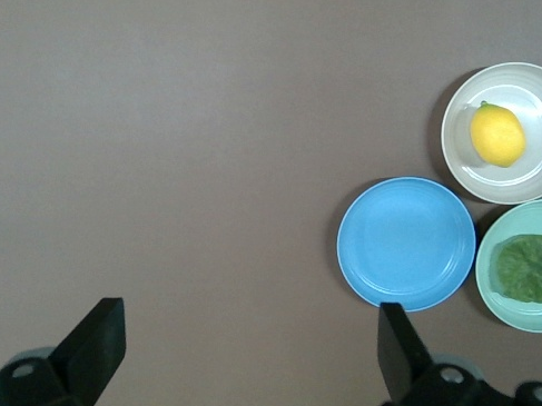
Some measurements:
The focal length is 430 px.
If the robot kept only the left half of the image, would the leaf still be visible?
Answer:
No
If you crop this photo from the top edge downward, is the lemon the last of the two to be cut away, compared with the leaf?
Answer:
No
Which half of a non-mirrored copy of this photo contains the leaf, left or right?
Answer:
Right
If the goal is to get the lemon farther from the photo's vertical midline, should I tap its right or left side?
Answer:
Left
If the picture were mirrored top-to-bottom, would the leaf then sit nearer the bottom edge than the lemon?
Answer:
No
